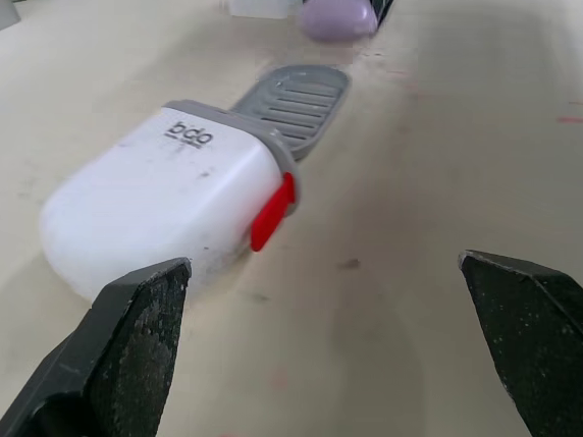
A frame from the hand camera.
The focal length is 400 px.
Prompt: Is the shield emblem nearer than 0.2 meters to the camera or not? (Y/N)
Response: This photo doesn't show any shield emblem.

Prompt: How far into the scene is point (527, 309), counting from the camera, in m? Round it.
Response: 0.07 meters.

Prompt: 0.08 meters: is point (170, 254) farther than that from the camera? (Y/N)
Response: Y.

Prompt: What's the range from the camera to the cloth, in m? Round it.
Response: I don't see the cloth anywhere in the frame.

